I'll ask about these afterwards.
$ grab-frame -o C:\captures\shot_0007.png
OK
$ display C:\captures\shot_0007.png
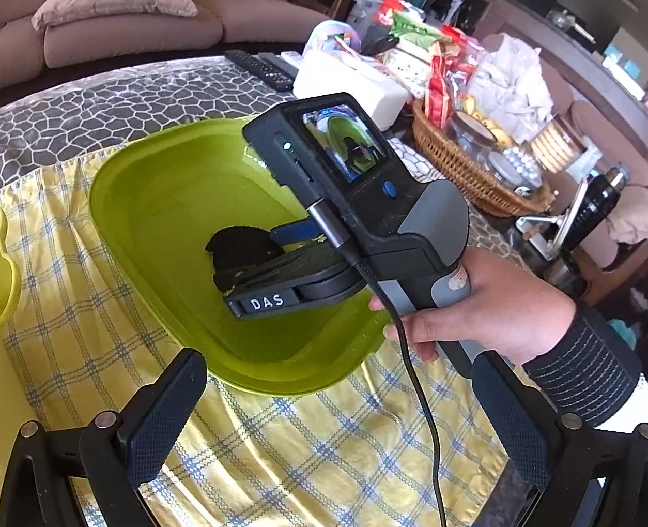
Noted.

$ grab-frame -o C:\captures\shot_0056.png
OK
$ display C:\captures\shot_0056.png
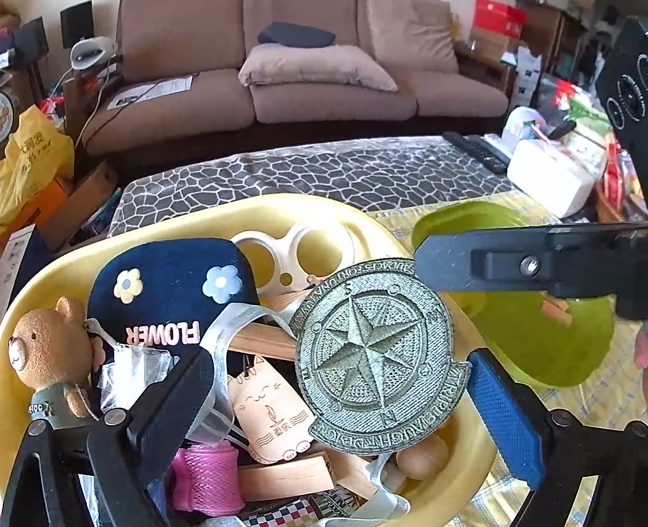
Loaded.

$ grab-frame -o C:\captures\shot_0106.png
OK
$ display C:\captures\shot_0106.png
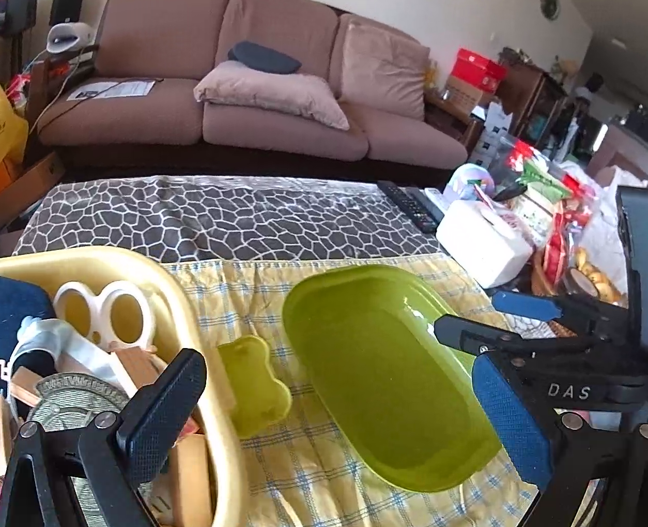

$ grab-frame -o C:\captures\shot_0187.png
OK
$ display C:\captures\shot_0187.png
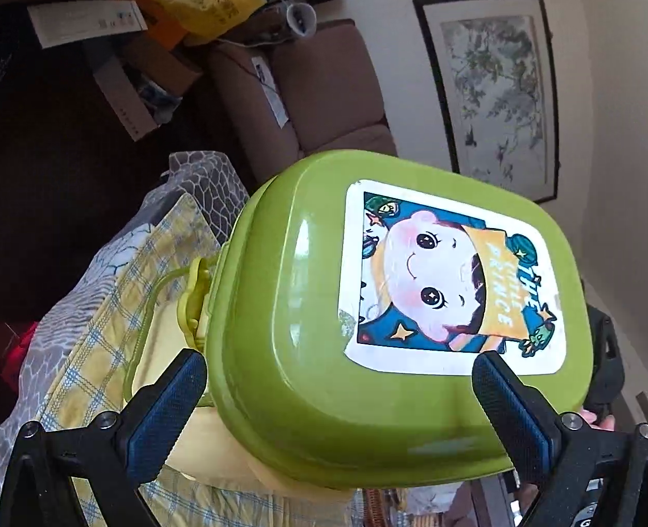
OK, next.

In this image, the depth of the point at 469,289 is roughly 14 cm.
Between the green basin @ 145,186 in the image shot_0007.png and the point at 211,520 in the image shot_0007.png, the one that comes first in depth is the point at 211,520 in the image shot_0007.png.
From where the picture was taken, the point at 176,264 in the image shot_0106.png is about 38 cm away.
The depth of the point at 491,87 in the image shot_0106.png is 180 cm.
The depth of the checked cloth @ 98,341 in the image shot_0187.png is 22 cm.
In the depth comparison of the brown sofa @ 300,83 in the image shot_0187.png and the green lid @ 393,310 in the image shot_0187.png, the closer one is the green lid.
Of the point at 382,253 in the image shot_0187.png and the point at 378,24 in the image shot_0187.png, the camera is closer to the point at 382,253 in the image shot_0187.png.
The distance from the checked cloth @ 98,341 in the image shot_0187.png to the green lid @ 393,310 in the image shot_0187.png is 24 cm.
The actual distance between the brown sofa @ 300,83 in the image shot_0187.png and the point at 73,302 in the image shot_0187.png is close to 150 cm.
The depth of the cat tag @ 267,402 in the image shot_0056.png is 13 cm.
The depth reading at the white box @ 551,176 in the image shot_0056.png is 48 cm.
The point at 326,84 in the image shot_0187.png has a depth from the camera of 146 cm.
